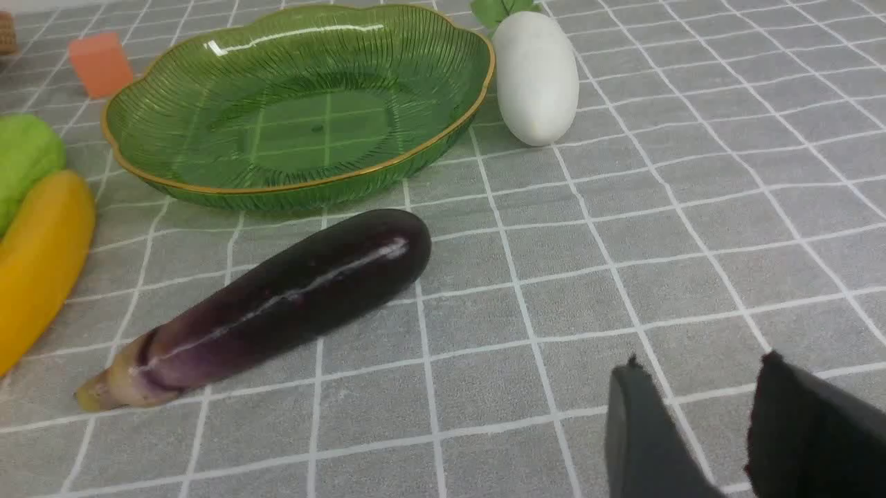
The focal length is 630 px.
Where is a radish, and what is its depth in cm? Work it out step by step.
Pixel: (536, 71)
Edge pixels: (497, 76), (573, 55)
Span in pixels = √((573 - 497)² + (76 - 55)²) = 79 px
Real span ≈ 4.8 cm
Depth = focal length · real span / span in pixels = 630 · 4.8 / 79 = 38.3 cm
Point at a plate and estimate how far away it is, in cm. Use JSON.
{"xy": [296, 108], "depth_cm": 46.7}
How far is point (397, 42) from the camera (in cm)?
48.5
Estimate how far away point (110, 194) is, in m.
0.40
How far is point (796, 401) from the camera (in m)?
0.09
